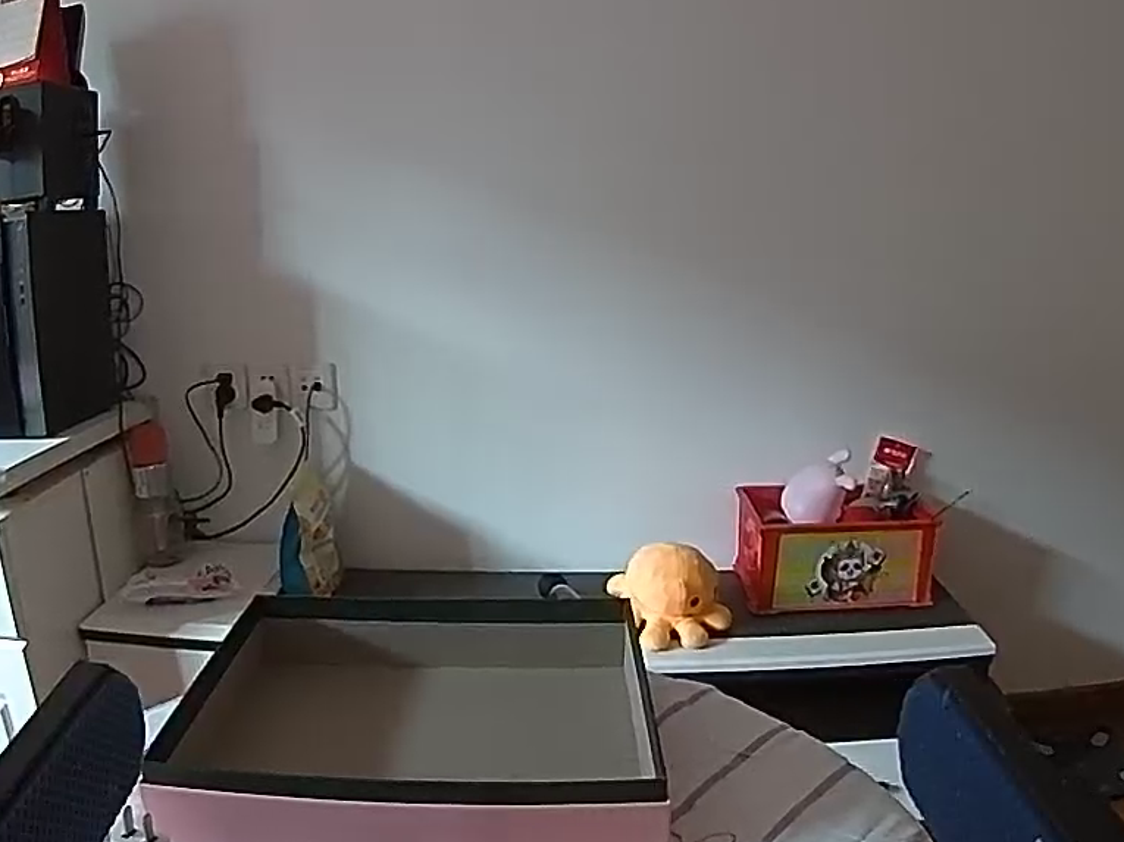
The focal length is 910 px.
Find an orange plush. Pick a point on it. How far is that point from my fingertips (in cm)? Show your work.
Where the fingertips would meet: at (521, 670), depth: about 12.9 cm
Orange plush: at (666, 582), depth: about 132.7 cm
Forward = object depth - fingertip depth = 132.7 - 12.9 = 119.8 cm
Right of the fingertips: about 22.6 cm
Down from the fingertips: about 20.6 cm
Straight-line distance = sqrt(forward^2 + right^2 + down^2) = sqrt(119.8^2 + 22.6^2 + 20.6^2) = 123.6 cm
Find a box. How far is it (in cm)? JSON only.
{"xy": [388, 735], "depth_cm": 55.1}
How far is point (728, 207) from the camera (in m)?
1.496
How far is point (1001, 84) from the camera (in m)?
1.422
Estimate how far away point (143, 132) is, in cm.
152.2
